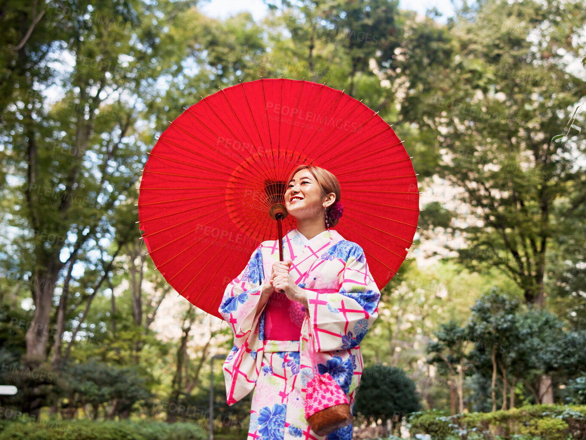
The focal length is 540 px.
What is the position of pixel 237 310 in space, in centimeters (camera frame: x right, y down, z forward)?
(-30, 50, 293)

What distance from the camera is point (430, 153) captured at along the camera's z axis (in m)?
14.5

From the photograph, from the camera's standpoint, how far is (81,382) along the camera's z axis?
1468 centimetres

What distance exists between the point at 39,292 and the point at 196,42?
9.29m

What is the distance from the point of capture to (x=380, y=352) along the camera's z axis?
2651 cm

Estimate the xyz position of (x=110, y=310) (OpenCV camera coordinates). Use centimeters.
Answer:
(-774, 383, 2268)

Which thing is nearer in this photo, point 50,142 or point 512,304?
point 512,304

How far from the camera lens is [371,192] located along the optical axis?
11.1 ft

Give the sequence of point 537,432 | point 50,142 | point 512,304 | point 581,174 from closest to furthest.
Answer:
point 537,432 < point 512,304 < point 50,142 < point 581,174

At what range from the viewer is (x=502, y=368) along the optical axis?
11460 mm

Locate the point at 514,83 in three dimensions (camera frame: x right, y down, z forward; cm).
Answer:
(677, -416, 1641)

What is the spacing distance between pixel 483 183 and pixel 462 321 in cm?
978

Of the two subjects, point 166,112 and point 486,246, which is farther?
point 486,246

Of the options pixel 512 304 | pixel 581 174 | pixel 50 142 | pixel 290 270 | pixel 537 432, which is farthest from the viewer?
pixel 581 174

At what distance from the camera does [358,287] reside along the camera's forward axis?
273 cm

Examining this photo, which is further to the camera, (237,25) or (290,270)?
(237,25)

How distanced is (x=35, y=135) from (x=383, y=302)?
10529 millimetres

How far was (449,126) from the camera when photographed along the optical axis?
16.5 metres

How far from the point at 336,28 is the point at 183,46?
184 inches

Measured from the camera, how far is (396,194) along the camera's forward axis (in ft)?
11.1

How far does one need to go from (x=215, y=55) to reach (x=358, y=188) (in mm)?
12642

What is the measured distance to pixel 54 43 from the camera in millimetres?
12864

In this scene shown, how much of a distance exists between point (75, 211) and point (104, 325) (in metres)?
9.25
